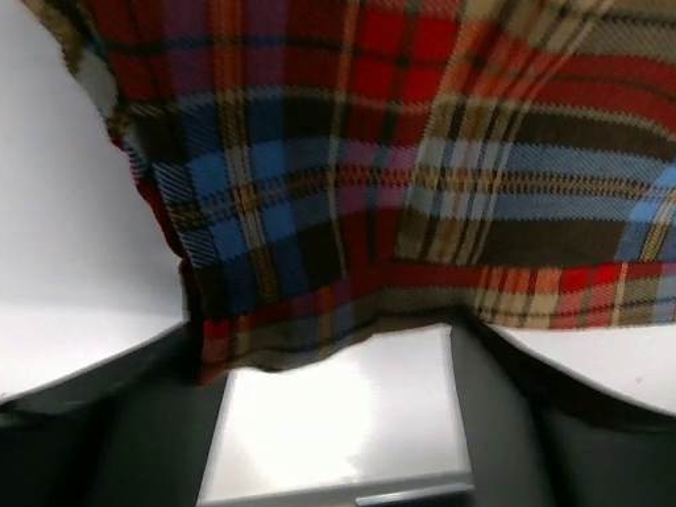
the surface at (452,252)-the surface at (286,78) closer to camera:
The surface at (286,78)
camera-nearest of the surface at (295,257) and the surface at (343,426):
The surface at (295,257)
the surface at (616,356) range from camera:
19.7cm
